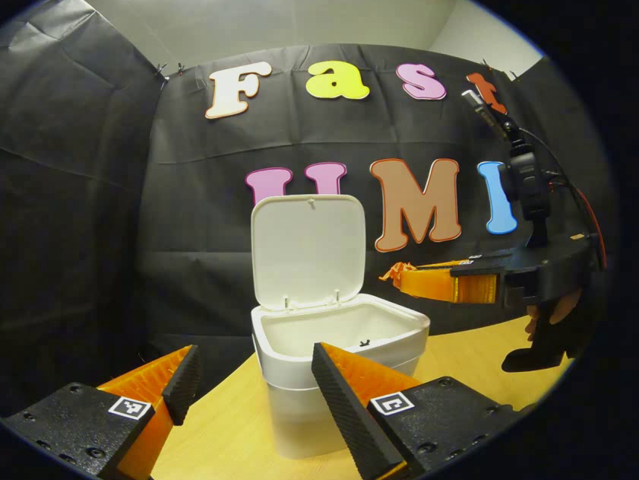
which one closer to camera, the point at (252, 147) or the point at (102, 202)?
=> The point at (102, 202)
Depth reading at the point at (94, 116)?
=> 34.2 centimeters
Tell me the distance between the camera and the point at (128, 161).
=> 54.8 centimeters
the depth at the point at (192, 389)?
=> 9.9 centimeters
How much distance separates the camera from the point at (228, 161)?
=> 70.3 centimeters
